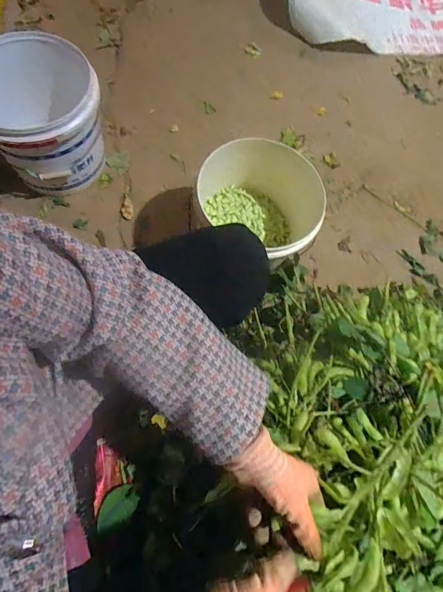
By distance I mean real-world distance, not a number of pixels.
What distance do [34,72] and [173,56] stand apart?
1.509 feet

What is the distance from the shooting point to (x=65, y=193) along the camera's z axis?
0.821m

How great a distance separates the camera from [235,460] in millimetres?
372

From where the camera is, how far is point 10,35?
1.999 ft

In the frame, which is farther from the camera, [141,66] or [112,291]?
[141,66]

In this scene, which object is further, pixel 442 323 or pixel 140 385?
pixel 442 323

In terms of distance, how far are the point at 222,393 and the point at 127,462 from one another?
308 mm

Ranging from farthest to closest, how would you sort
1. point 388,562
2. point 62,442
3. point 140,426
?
1. point 140,426
2. point 388,562
3. point 62,442

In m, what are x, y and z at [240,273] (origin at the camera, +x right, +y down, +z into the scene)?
(0.023, -0.031, 0.442)

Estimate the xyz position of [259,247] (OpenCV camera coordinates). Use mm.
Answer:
(46, -61, 428)

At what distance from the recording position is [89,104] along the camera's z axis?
64.4cm

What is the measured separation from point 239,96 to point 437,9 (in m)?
0.853

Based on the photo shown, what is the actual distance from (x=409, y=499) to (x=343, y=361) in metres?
0.163

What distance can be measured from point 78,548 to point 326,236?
77.0 cm

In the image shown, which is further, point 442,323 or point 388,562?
point 442,323

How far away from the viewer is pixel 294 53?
99.3 centimetres

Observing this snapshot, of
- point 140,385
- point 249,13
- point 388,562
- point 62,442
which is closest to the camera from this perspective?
point 62,442

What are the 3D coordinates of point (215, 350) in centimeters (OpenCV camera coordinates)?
(-0.7, 5.4, 37.3)

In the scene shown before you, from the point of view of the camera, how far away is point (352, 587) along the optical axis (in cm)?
39.4

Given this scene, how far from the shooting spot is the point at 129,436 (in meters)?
0.599

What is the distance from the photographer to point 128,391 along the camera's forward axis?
2.068ft

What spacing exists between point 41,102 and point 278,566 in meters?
0.893

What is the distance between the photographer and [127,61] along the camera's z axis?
3.153 feet
